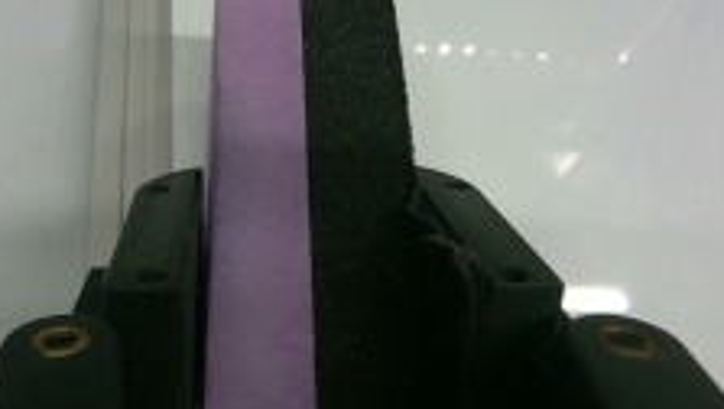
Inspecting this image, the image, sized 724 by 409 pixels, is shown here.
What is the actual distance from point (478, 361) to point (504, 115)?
11.6cm

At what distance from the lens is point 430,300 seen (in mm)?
80

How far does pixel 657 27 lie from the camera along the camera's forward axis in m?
0.208

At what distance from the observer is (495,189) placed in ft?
0.553

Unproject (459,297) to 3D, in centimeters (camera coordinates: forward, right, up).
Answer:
(7.5, 0.9, -0.9)

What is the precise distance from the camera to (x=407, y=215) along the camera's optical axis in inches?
3.33

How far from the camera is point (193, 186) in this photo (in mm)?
93

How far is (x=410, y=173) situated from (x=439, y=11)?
11.7 centimetres

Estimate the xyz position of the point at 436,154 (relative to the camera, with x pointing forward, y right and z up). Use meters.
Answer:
(0.170, 0.016, 0.012)

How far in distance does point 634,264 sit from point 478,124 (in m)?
0.046

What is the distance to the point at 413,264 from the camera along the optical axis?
0.083 meters

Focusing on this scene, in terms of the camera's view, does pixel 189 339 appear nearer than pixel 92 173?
Yes

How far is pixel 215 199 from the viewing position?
0.265ft

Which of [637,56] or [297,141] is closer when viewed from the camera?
[297,141]

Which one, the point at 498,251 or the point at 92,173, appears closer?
the point at 498,251

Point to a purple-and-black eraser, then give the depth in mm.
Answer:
(303,254), 79 mm

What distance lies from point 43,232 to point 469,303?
104 millimetres

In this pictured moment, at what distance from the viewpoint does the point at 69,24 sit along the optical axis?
0.556 ft
